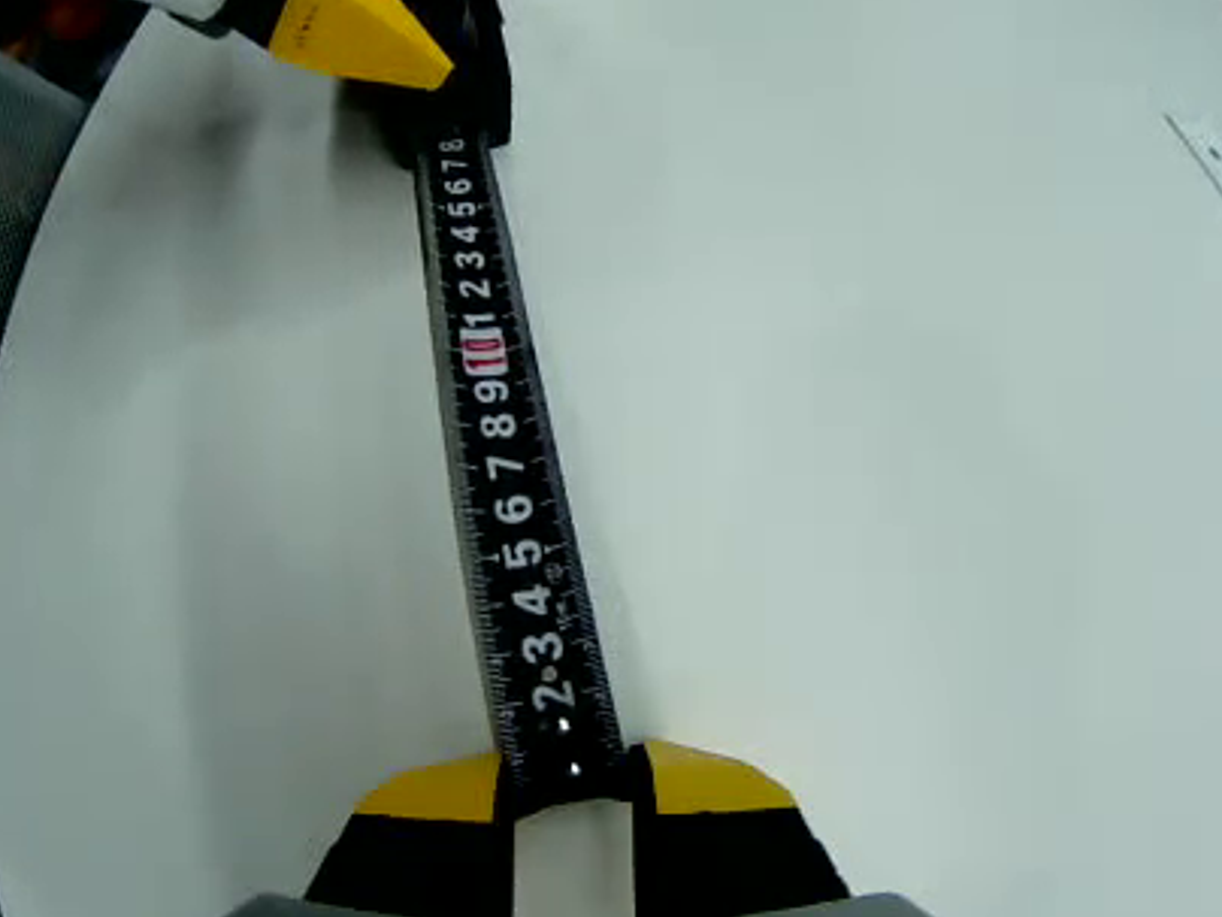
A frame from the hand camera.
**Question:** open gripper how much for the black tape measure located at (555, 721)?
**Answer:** about 21 mm

